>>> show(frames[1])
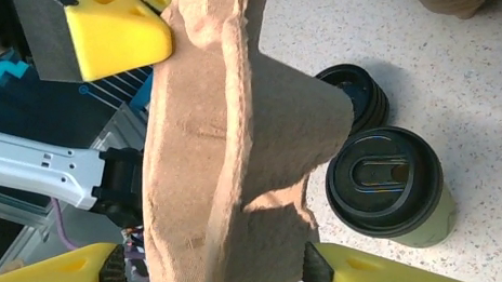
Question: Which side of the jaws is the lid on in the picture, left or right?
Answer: Right

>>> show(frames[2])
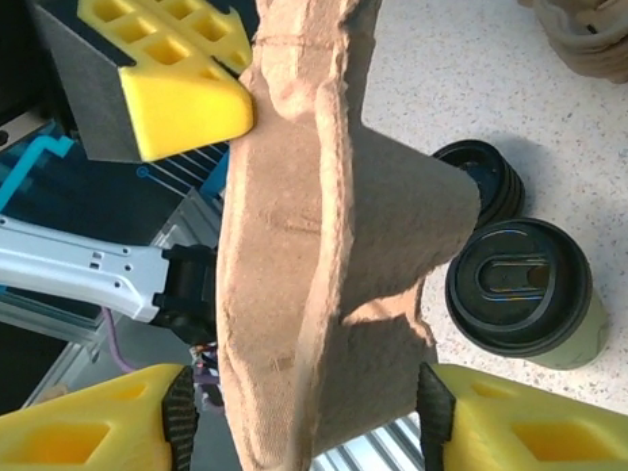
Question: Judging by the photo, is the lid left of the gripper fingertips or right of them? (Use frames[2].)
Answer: Right

